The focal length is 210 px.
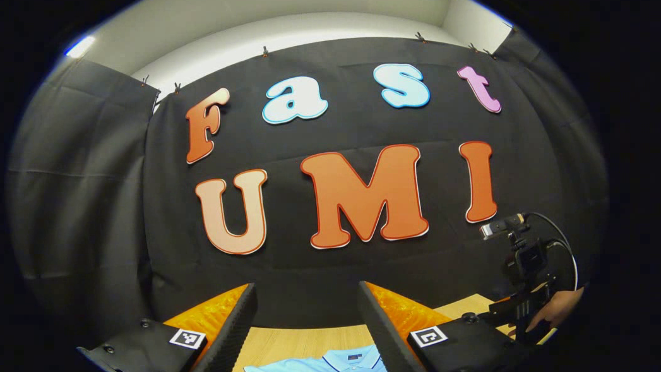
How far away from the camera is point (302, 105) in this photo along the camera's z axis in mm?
696

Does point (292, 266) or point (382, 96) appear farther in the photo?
point (382, 96)

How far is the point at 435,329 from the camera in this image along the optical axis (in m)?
0.062

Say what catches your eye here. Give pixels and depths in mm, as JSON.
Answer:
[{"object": "wooden table", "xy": [294, 340], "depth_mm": 482}]

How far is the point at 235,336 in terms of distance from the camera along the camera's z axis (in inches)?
2.70

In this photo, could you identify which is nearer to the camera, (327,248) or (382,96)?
(327,248)

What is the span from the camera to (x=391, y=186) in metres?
0.618

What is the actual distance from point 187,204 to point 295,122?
564 mm

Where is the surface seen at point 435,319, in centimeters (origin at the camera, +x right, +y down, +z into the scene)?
(6.2, 7.9, 7.6)

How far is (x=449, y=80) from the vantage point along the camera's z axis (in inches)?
26.75

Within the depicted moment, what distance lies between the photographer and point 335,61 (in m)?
0.730

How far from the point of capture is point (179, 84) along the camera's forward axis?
31.17 inches

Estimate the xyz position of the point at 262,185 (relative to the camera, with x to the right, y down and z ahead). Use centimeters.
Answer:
(-22.8, -0.5, 65.1)

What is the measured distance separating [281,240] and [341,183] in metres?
0.283

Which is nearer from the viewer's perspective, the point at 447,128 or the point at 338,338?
the point at 338,338

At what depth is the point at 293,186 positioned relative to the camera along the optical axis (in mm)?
643

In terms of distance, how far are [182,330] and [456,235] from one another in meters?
0.743

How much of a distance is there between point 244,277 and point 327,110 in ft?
2.442
